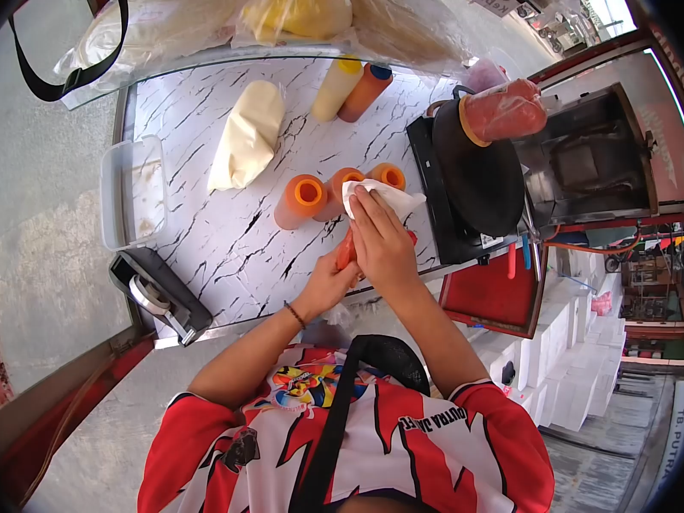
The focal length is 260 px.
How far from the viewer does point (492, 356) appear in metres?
1.841

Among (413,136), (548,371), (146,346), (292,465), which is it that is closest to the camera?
(292,465)

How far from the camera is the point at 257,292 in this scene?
1.586ft

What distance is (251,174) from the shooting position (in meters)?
0.449

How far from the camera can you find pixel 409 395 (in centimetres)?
28.4

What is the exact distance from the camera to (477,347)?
2097 millimetres

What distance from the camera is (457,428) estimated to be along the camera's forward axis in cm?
21.4

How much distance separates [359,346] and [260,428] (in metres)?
0.244

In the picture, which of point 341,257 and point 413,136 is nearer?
point 341,257

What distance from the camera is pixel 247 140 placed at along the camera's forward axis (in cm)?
42.4

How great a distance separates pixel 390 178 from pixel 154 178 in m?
0.450

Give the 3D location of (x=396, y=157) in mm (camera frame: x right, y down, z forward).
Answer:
(135, -240, 596)

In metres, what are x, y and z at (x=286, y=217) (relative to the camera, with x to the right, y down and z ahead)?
(-0.104, -0.073, 0.484)

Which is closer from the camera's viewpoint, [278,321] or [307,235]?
[278,321]

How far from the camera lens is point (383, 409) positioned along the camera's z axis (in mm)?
259

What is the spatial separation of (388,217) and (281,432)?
0.953 ft

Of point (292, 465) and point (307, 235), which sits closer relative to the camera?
point (292, 465)

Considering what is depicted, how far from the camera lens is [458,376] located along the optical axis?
35.4cm

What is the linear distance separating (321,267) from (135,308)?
0.388 metres

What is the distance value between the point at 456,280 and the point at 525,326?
0.557 metres

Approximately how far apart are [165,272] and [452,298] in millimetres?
1404

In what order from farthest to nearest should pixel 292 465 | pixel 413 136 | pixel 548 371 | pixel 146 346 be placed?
pixel 548 371 > pixel 413 136 > pixel 146 346 > pixel 292 465

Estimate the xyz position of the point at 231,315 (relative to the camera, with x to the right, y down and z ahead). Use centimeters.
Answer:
(-21.2, 11.3, 46.5)
